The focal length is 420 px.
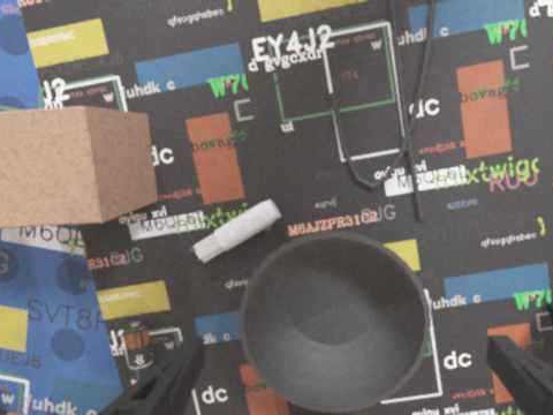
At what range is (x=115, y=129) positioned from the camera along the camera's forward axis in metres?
0.213

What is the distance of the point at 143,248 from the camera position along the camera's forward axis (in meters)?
0.267

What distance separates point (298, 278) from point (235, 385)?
0.085m

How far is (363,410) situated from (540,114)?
0.209 meters

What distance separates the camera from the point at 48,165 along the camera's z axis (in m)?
0.192

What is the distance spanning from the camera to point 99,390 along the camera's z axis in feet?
0.940

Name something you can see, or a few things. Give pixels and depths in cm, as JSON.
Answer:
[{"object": "battery", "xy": [137, 348], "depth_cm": 26.3}, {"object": "bowl", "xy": [334, 322], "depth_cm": 25.8}, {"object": "plug", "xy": [237, 229], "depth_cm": 24.6}, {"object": "box", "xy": [47, 166], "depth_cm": 19.2}]

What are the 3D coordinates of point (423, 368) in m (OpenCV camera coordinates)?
(0.093, 0.101, 0.261)

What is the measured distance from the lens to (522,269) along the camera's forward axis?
0.245 metres

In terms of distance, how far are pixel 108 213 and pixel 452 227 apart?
0.187m

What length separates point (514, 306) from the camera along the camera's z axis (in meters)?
0.249

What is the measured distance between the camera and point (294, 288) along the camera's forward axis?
257mm

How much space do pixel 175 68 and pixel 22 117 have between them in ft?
0.286

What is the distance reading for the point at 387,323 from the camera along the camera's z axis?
0.250m

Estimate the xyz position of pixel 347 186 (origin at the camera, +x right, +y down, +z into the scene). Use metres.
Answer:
(0.042, -0.013, 0.248)
